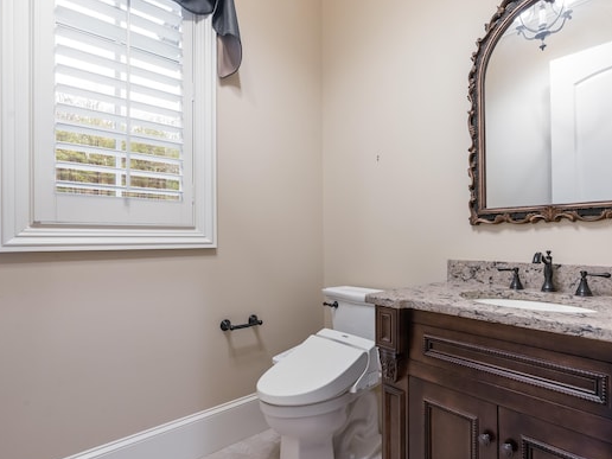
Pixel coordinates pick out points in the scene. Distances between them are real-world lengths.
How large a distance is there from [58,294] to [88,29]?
1084 mm

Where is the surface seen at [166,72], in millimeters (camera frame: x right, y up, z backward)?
(-646, 731, -1796)

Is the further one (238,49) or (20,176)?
(238,49)

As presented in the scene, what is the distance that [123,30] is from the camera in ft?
5.51

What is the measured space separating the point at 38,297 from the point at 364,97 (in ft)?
5.89

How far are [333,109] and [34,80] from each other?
4.82 feet

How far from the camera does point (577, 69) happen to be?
1325mm

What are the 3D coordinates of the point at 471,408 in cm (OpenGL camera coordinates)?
(48, -52, -106)

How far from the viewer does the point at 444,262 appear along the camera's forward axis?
5.67ft

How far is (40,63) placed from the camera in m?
1.48

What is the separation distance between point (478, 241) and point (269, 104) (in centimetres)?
134

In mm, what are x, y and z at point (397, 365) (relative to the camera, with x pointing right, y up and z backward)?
(310, -457, -1237)

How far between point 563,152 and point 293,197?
1375 mm

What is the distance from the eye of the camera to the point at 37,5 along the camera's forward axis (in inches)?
58.2

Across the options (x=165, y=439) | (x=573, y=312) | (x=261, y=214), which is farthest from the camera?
(x=261, y=214)

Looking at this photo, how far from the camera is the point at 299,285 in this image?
2.29 meters

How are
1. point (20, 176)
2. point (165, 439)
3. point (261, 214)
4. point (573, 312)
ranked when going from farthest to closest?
point (261, 214)
point (165, 439)
point (20, 176)
point (573, 312)

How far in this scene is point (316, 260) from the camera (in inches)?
93.1

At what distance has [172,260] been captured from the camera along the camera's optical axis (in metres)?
1.82

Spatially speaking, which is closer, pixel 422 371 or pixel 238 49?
pixel 422 371

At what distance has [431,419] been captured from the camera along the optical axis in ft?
3.83

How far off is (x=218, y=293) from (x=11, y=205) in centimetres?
92
